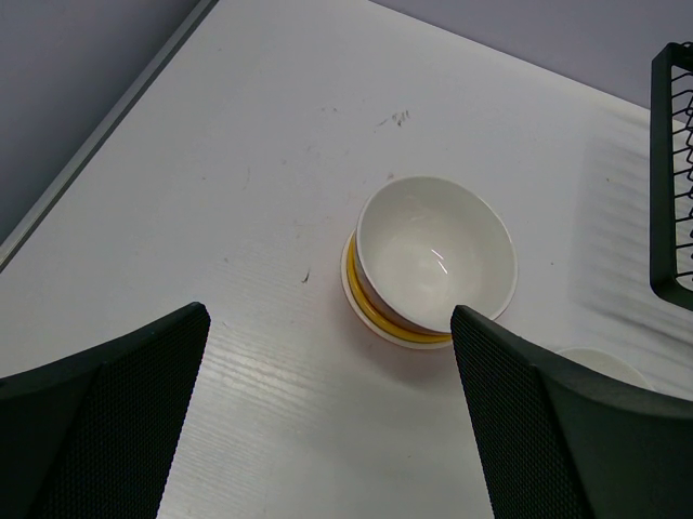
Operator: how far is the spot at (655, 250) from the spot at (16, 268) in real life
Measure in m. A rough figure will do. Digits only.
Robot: 0.47
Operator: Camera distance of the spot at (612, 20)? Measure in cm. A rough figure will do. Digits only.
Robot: 47
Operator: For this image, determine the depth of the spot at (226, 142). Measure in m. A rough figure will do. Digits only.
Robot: 0.41
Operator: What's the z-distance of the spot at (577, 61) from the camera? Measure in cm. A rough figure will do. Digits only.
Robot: 52
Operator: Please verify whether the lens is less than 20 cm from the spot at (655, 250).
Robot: no
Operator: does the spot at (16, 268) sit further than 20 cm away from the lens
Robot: yes
